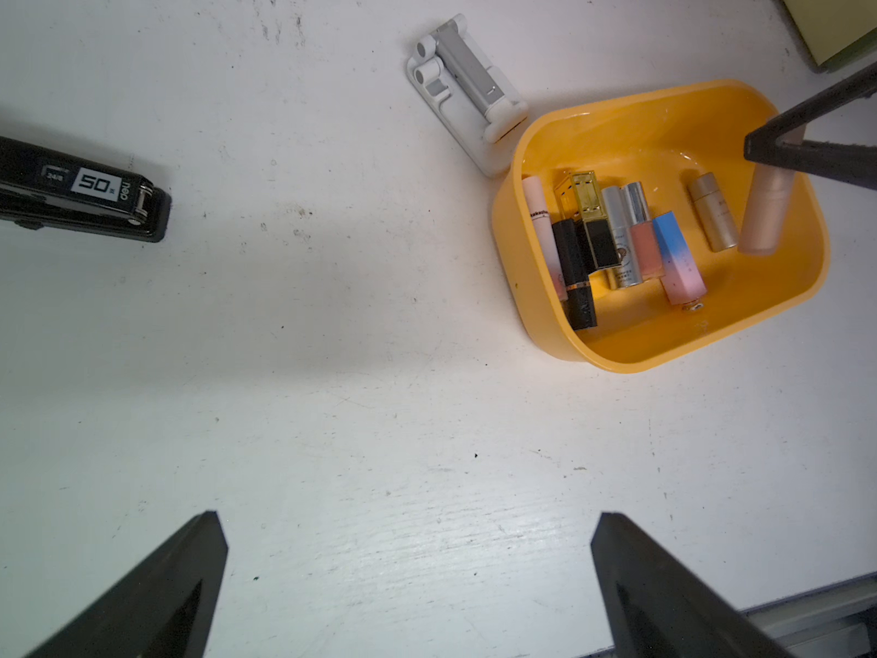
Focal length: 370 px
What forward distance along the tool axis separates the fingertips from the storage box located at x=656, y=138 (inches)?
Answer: approximately 11.2 inches
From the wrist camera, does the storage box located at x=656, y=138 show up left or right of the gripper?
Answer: right
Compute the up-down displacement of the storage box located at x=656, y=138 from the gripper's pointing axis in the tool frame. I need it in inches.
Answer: up: 3.1 inches
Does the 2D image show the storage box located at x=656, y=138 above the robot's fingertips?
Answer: yes
